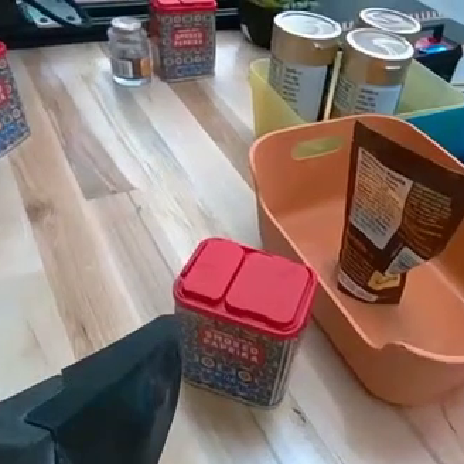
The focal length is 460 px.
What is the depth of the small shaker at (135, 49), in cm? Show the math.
Physical size ~ 4.1 cm
Endpoints: (110, 53), (151, 48)
Size in the image = sqrt((151 - 110)**2 + (53 - 48)**2) = 41 px
Depth = focal length * physical size / size in the image = 460 * 4.1 / 41 = 46.0 cm
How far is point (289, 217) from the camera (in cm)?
36.7
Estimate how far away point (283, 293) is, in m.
0.219
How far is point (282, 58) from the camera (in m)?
0.384
